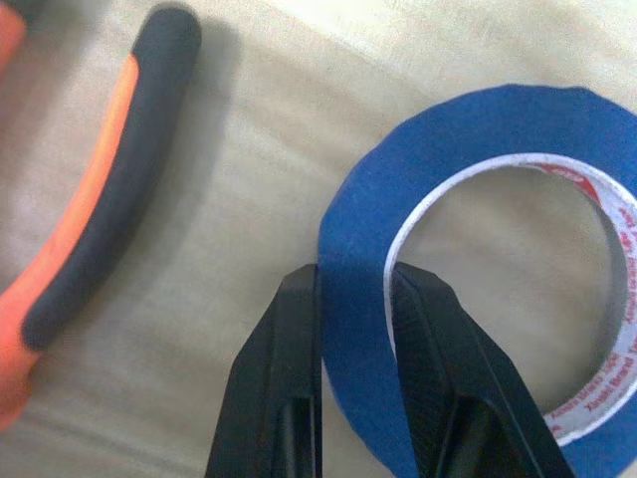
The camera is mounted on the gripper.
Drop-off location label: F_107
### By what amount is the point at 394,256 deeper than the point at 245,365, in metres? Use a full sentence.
Along the optical axis, the point at 394,256 is offset behind the point at 245,365 by 0.030 m.

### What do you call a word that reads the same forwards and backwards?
A palindrome

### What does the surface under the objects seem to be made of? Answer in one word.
Wood

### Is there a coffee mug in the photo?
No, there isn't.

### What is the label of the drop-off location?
The drop-off location is labelled F_107.

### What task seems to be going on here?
The gripper seems to be picking up a roll of blue tape.

